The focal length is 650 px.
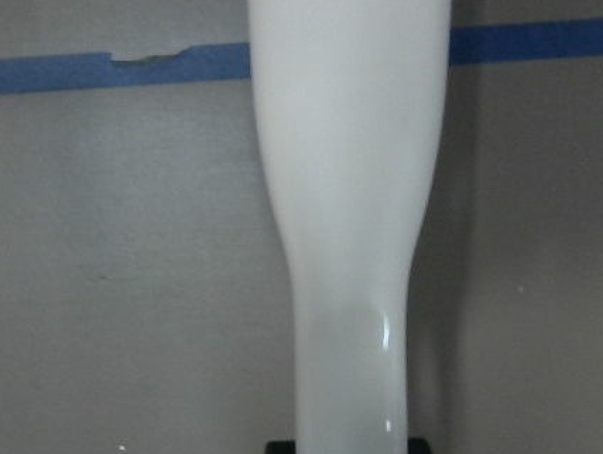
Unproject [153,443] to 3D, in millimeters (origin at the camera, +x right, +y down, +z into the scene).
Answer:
(-52, 76, 228)

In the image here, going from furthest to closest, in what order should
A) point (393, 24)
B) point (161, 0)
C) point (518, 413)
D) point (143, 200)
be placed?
point (518, 413) > point (143, 200) > point (161, 0) > point (393, 24)

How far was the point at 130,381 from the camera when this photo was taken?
22.0 cm

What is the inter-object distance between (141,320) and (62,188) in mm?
49

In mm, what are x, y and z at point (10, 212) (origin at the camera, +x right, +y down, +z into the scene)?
(-89, -4, 200)

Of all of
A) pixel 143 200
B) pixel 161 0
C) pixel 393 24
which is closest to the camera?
pixel 393 24

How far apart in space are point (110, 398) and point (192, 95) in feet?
0.354

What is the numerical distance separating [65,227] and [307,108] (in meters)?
0.112

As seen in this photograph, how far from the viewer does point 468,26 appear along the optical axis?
0.583 ft

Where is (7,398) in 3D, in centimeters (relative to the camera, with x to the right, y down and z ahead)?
(-10.1, 5.9, 22.3)

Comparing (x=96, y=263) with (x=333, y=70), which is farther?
(x=96, y=263)

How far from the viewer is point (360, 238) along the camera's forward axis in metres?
0.122

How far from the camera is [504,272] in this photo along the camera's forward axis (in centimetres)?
20.2

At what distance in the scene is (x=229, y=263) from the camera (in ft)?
0.671

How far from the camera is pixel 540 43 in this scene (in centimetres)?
17.9

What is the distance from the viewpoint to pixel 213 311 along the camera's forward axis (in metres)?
0.210

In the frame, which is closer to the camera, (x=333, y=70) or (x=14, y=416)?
(x=333, y=70)

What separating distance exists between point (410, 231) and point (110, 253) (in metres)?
0.112

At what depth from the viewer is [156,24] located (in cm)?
17.9

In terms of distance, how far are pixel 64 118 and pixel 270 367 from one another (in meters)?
0.101

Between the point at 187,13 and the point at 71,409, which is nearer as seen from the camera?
the point at 187,13

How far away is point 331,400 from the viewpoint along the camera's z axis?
0.413ft

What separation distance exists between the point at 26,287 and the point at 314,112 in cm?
13.4
